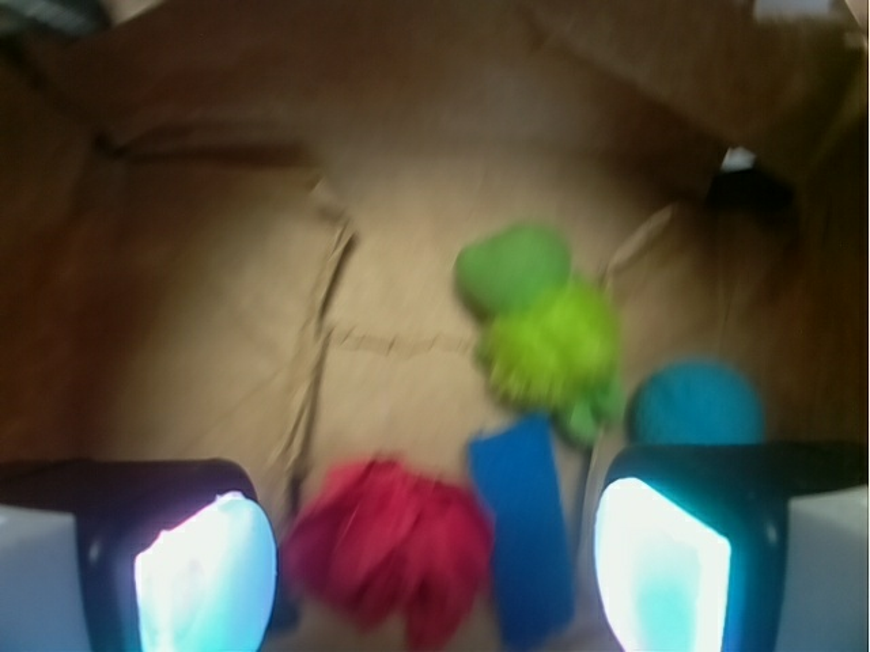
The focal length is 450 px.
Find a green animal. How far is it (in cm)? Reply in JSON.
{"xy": [545, 328], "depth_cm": 13.9}
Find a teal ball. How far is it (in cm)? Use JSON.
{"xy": [695, 405], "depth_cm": 13.9}
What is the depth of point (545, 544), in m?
0.142
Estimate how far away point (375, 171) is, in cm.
17.3
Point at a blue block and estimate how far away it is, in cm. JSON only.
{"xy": [524, 531], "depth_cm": 14.2}
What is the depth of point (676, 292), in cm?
16.8
